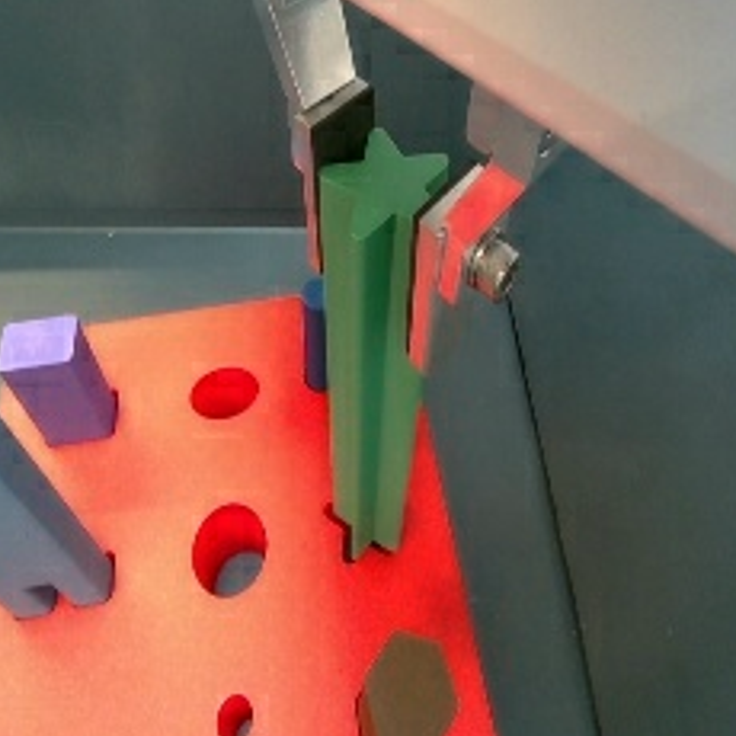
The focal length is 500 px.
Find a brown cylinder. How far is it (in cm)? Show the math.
Pixel: (408, 708)
Edges: (362, 685), (450, 729)
Size in the image = √((450 − 362)² + (729 − 685)²) = 98 px
True size ≈ 3.1 cm
Depth = focal length × true size ÷ size in the image = 500 × 3.1 ÷ 98 = 15.8 cm
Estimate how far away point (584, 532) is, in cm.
28.7
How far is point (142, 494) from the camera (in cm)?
24.9
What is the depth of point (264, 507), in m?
0.25
